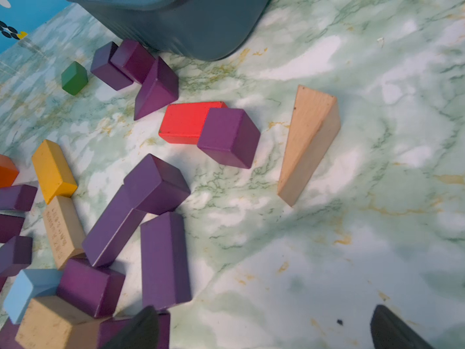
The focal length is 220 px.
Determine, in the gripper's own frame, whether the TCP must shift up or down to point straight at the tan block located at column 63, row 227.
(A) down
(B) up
A
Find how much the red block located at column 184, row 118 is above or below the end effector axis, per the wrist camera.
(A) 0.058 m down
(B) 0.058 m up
B
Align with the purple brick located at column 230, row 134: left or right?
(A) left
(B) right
A
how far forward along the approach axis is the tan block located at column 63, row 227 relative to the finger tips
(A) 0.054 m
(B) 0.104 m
B
